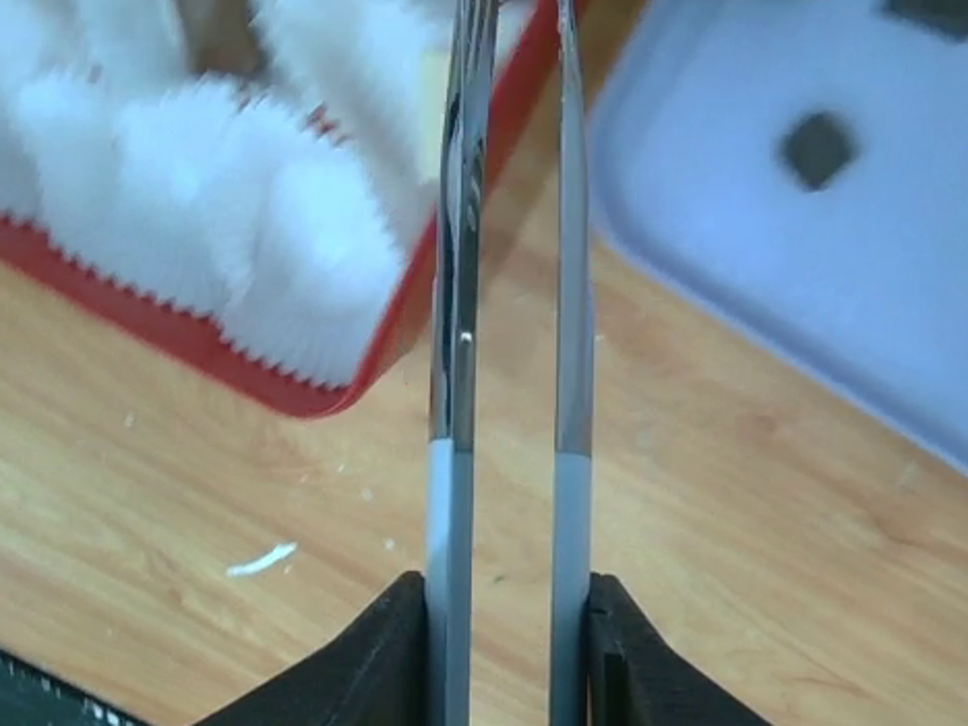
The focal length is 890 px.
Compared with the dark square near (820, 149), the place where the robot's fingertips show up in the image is lower.
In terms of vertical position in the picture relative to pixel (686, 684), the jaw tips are further up.
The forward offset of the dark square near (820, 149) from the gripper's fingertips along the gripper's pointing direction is 0.157 m.
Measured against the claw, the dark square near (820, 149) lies right.
